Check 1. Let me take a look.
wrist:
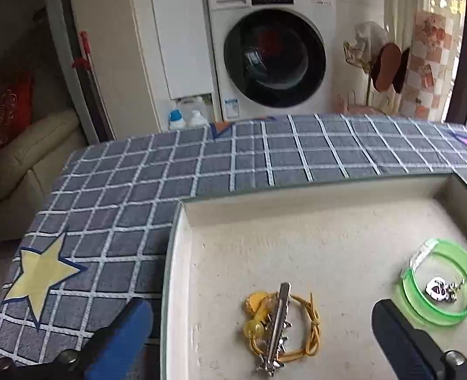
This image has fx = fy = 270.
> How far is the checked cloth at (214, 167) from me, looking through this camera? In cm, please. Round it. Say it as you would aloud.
thirty-three centimetres
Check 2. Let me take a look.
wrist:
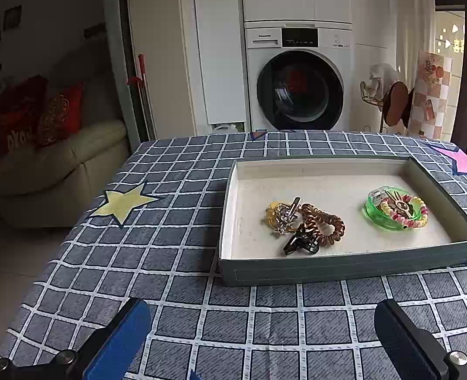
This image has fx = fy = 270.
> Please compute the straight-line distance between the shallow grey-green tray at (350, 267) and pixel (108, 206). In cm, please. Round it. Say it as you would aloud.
thirty-six centimetres
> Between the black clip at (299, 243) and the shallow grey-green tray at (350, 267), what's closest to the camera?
the shallow grey-green tray
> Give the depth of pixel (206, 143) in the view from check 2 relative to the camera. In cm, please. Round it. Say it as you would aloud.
fifty-eight centimetres
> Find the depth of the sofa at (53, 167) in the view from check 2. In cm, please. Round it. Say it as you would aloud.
ninety-nine centimetres
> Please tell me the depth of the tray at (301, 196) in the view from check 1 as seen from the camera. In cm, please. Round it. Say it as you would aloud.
twenty-four centimetres
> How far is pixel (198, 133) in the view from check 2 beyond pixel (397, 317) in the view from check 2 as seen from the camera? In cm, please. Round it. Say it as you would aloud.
one hundred thirty-eight centimetres
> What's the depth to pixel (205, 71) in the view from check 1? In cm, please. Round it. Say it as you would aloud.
one hundred twenty-nine centimetres
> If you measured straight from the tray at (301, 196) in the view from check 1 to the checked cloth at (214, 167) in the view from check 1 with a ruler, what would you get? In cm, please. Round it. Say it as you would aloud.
thirteen centimetres
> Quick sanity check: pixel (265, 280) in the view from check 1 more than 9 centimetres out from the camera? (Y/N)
Y
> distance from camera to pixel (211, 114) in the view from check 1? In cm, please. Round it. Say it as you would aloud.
one hundred forty-four centimetres
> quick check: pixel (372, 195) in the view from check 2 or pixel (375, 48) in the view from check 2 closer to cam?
pixel (372, 195) in the view from check 2
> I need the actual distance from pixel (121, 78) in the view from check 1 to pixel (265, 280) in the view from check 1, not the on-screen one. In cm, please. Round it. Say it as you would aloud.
one hundred four centimetres
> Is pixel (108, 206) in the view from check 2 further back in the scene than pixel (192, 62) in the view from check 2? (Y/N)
N
